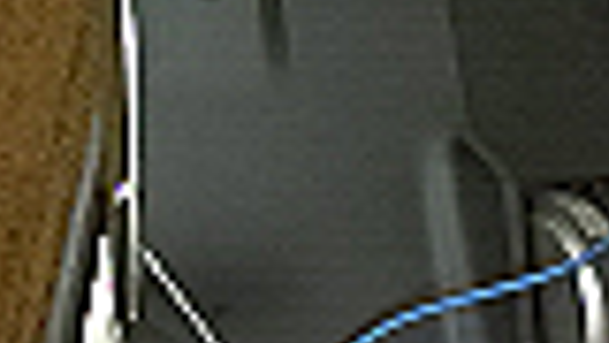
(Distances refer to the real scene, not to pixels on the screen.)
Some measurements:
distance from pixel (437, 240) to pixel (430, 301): 4 cm
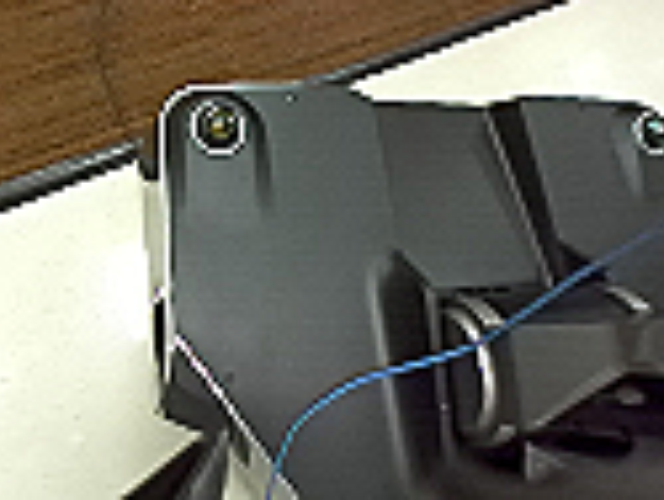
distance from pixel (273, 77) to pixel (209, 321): 56 cm
